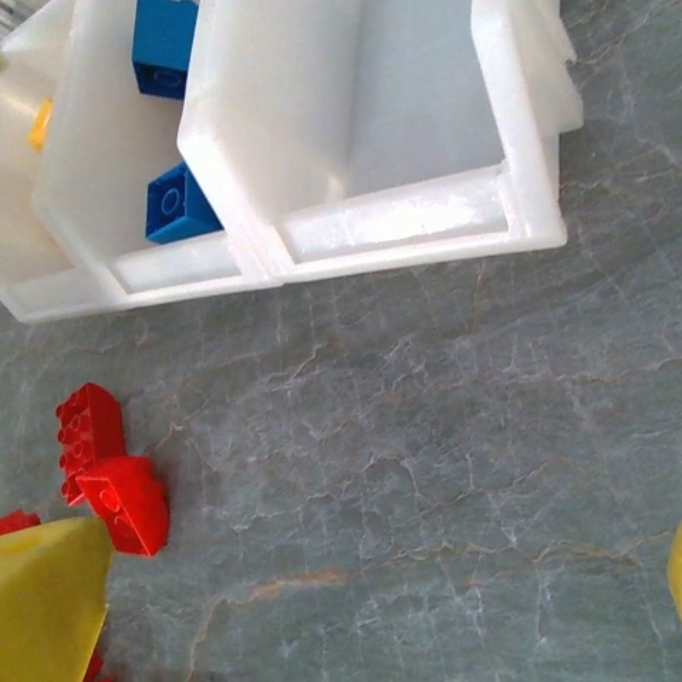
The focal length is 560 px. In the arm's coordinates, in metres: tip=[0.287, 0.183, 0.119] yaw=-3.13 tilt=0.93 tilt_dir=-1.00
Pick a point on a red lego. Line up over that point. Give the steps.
Red lego: at (120, 486)
Spot straight below the gripper: (582, 525)
Gap right in the picture ≈ -0.210 m
Gap up in the picture ≈ 0.014 m
Picture right, in the arm's axes = (cos(yaw), sin(yaw)) = (cos(-3.13), sin(-3.13)) = (-1.000, -0.012)
Picture up, in the arm's axes = (-sin(yaw), cos(yaw)) = (0.012, -1.000)
Move = gap right × picture right + gap up × picture up = -0.210 × (-1.000, -0.012) + 0.014 × (0.012, -1.000) = (0.210, -0.011) m
New position = tip + move = (0.287, 0.183) + (0.210, -0.011) = (0.497, 0.172) m
Distance to move = √(0.210² + (-0.011)²) = 0.210 m
Lined up to begin with (within 0.02 m)? 0.210 ≥ 0.02, so no
